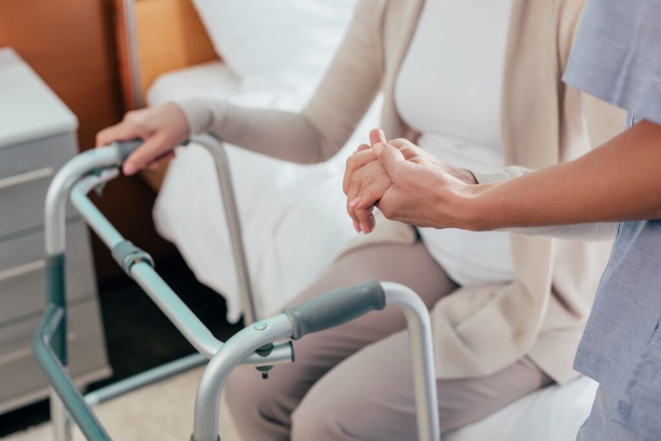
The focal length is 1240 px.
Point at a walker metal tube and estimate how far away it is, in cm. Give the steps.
Pixel: (159, 283)
Opposite edges: (71, 190), (254, 365)
Size in the image = √((254 - 71)² + (365 - 190)²) = 253 px
Real size ≈ 29.8 cm
Depth = focal length × real size / size in the image = 1240 × 29.8 / 253 = 146.1 cm
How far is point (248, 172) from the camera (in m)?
2.307
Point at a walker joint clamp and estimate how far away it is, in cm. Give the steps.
Pixel: (130, 256)
Opposite edges: (111, 251), (153, 262)
Size in the image = √((153 - 111)² + (262 - 251)²) = 43 px
Real size ≈ 5.4 cm
Depth = focal length × real size / size in the image = 1240 × 5.4 / 43 = 155.7 cm
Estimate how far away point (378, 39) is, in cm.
188.0
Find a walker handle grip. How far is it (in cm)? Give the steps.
Pixel: (335, 308)
Opposite edges: (292, 324), (384, 292)
Size in the image = √((384 - 292)² + (324 - 292)²) = 97 px
Real size ≈ 10.8 cm
Depth = focal length × real size / size in the image = 1240 × 10.8 / 97 = 138.1 cm
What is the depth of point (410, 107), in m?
1.821
